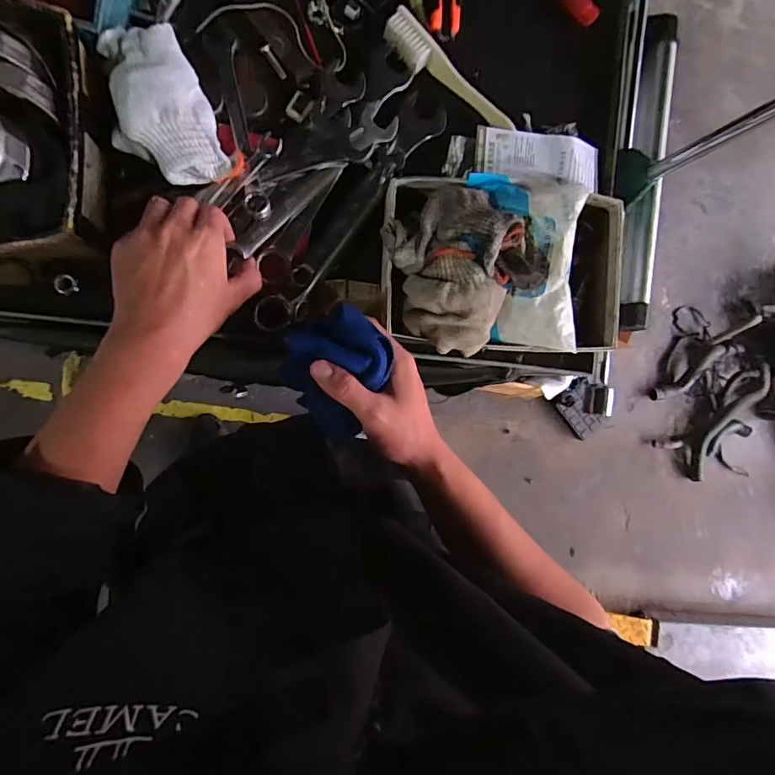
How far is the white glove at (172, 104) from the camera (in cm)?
38.8
